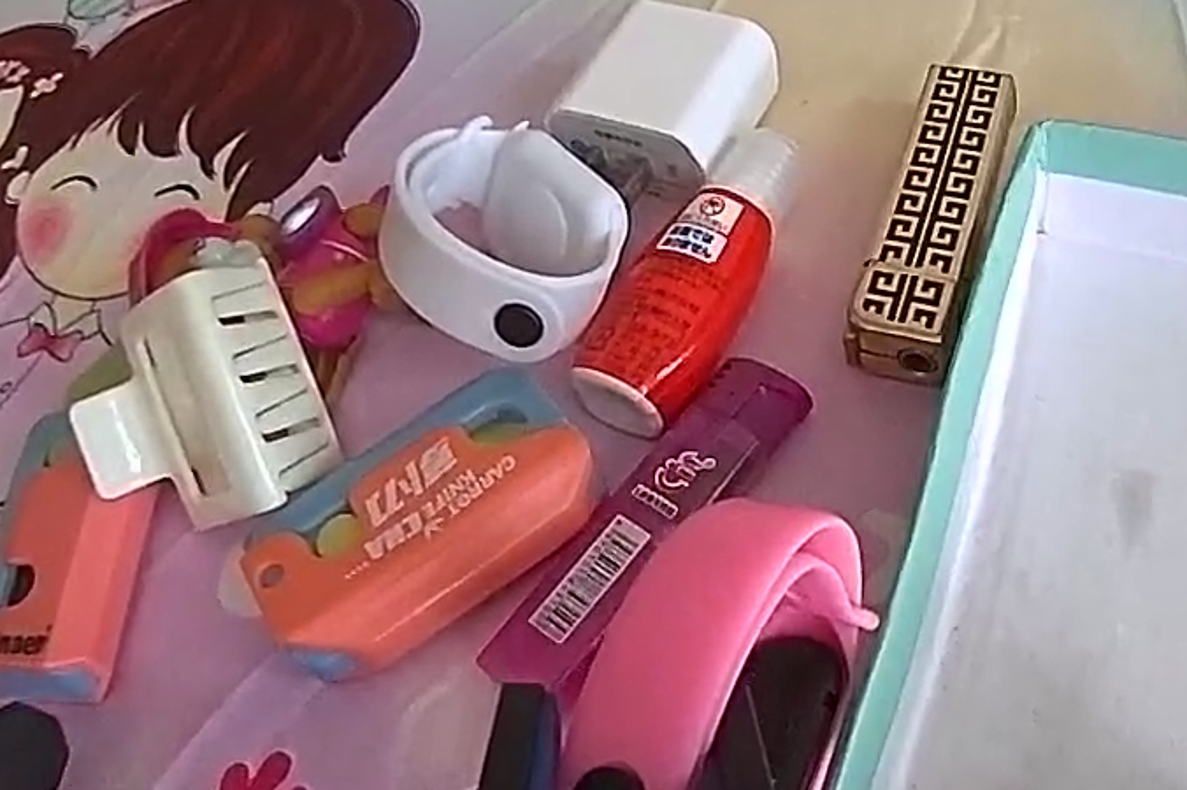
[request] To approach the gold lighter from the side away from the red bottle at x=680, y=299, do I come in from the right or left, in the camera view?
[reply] Right
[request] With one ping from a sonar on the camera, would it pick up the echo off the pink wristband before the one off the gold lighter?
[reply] Yes
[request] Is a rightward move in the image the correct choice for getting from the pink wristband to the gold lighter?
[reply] Yes
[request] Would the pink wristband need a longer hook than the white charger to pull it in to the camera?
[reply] No
